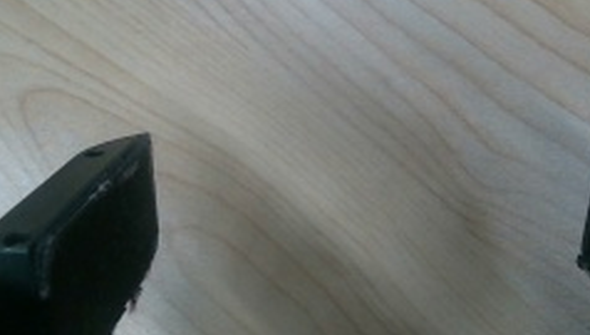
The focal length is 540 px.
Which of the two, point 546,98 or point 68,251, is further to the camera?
point 546,98

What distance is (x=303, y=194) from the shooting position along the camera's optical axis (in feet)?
0.411

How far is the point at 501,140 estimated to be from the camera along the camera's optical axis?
0.126 meters

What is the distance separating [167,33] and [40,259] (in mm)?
83

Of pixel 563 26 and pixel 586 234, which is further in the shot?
pixel 563 26

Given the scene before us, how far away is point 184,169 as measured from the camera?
128mm

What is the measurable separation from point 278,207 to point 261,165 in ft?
0.035

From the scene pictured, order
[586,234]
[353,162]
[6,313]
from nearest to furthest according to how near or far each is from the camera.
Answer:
[6,313]
[586,234]
[353,162]

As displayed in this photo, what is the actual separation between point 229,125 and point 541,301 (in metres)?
0.081

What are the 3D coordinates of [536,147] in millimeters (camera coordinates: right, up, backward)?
(57, 5, -125)

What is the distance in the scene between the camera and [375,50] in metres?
0.131

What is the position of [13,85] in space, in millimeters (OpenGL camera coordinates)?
(-69, 20, -135)

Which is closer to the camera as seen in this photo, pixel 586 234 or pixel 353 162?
pixel 586 234

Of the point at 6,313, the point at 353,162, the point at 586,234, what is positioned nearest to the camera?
the point at 6,313

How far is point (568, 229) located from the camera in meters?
0.121

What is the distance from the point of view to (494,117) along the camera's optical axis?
0.127 m

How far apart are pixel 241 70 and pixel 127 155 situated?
2.01 inches

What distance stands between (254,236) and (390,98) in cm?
4.6

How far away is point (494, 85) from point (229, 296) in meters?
0.080

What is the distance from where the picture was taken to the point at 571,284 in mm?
119

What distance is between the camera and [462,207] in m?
0.123

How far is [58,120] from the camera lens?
132 mm

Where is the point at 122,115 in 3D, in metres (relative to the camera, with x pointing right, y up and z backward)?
(-0.041, 0.013, -0.131)
